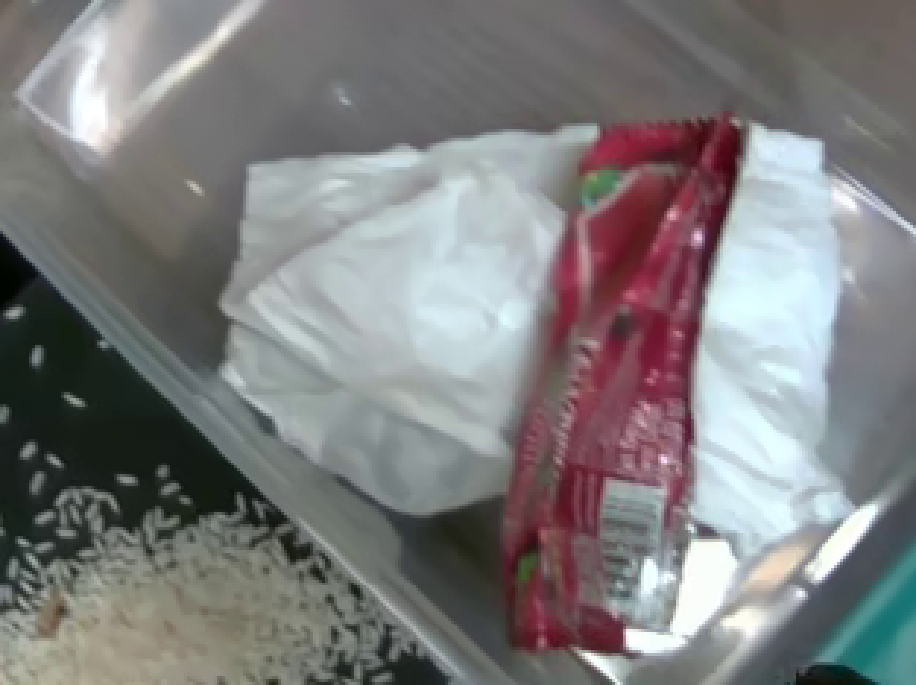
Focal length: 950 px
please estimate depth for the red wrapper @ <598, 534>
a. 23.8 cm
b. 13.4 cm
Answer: a
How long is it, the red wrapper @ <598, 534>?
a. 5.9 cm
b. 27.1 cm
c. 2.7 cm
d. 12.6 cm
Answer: d
